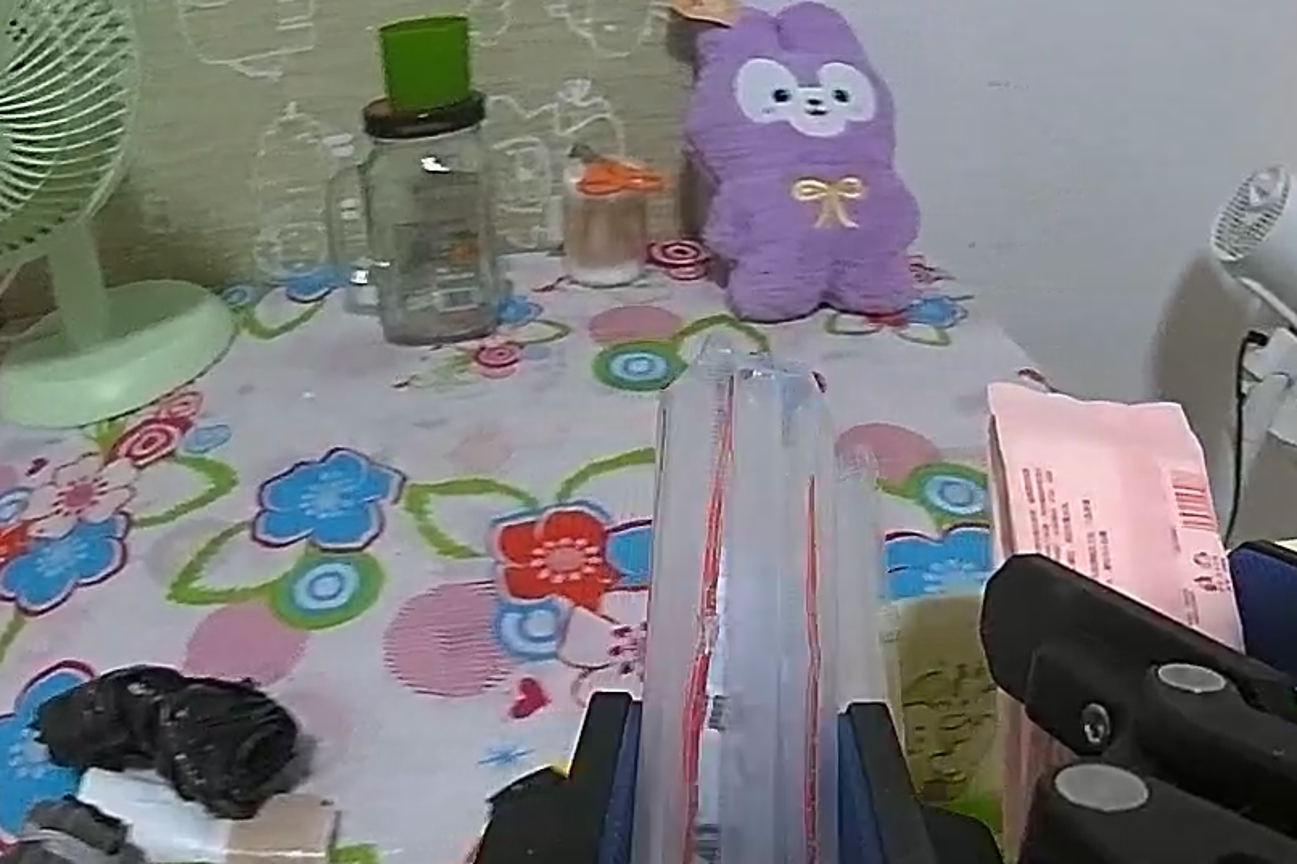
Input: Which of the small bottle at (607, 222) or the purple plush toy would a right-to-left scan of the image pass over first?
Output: the purple plush toy
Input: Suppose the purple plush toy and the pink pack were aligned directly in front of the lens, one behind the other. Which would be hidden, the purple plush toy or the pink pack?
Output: the purple plush toy
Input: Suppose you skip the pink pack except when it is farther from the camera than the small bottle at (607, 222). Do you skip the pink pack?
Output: yes
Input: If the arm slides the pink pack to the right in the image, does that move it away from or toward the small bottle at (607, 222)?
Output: away from
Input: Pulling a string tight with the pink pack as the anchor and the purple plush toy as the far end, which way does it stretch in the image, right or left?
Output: left
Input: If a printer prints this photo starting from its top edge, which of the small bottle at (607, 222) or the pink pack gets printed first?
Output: the small bottle
